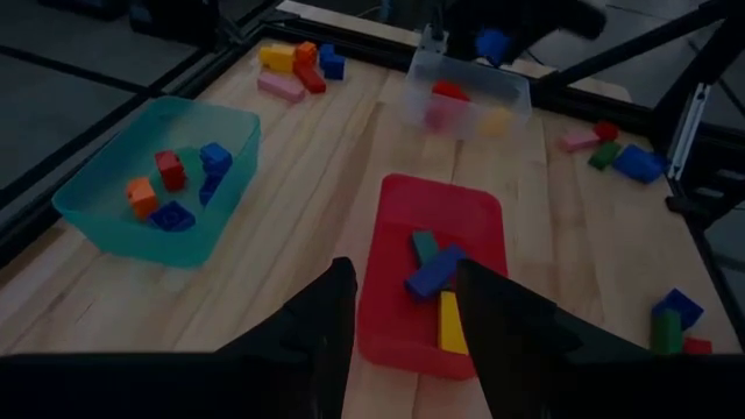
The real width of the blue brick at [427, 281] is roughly 2.8 cm.
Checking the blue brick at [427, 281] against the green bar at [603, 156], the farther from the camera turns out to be the green bar.
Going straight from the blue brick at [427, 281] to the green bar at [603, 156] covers 39.6 cm.
